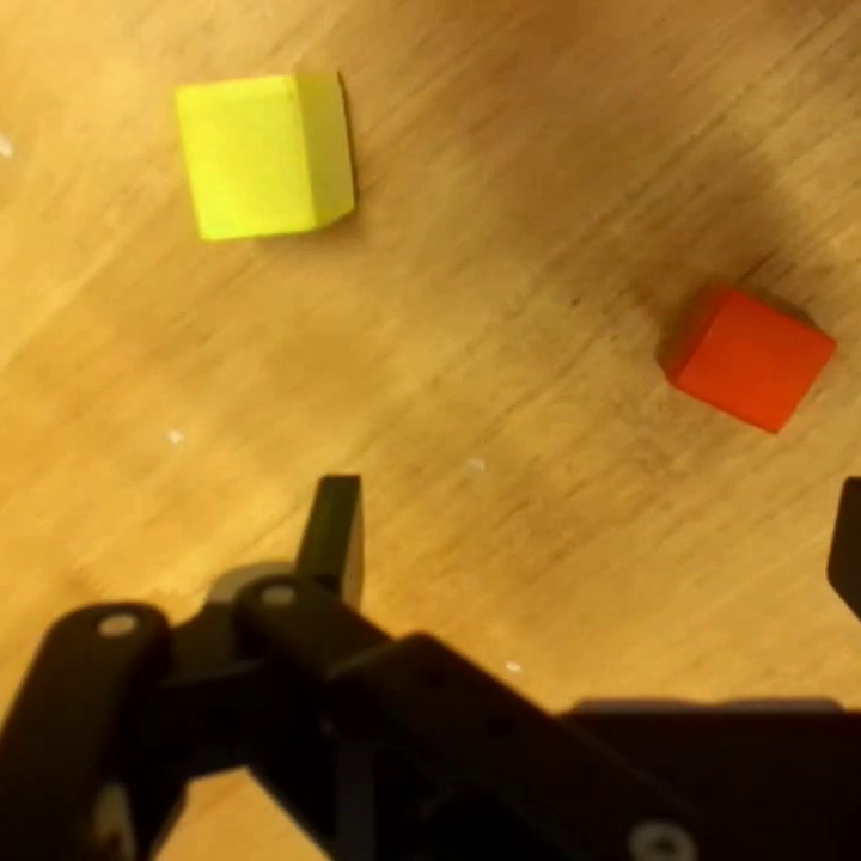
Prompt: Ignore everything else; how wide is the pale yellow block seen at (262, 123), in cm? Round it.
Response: 4 centimeters

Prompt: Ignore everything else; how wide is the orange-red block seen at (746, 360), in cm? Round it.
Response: 3 centimeters

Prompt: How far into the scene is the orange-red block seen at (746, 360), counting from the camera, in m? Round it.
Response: 0.22 meters

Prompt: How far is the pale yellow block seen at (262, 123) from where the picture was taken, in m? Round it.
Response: 0.19 meters

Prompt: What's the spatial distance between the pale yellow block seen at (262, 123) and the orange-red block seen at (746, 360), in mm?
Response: 130 millimeters

